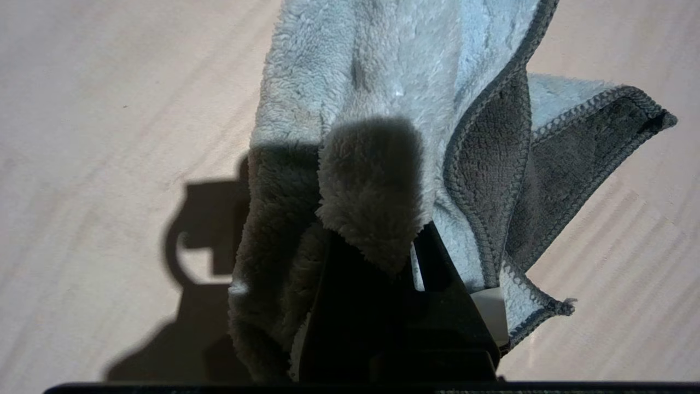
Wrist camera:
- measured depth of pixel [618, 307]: 146 mm
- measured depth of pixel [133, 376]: 130 mm
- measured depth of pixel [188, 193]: 123 mm
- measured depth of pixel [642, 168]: 144 mm
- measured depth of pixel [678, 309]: 150 mm
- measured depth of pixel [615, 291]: 146 mm
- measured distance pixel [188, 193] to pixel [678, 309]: 206 mm
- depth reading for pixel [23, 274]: 118 mm
